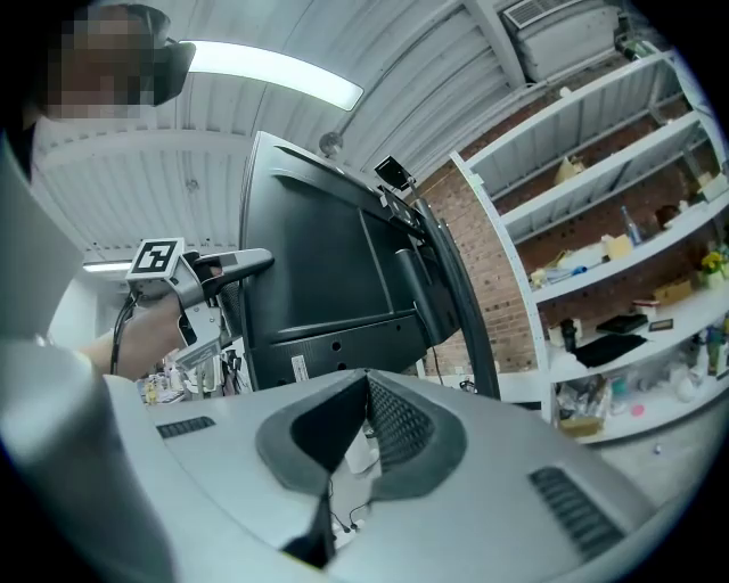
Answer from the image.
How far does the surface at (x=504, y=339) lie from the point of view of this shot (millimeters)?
1224 mm
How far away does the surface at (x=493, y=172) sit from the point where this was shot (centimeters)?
88.8 cm
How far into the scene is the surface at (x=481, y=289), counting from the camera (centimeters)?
139.4 cm
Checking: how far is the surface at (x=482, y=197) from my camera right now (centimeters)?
78.9 cm
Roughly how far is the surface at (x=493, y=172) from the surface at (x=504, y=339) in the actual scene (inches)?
52.4 in
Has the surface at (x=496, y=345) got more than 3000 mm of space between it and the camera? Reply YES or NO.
NO
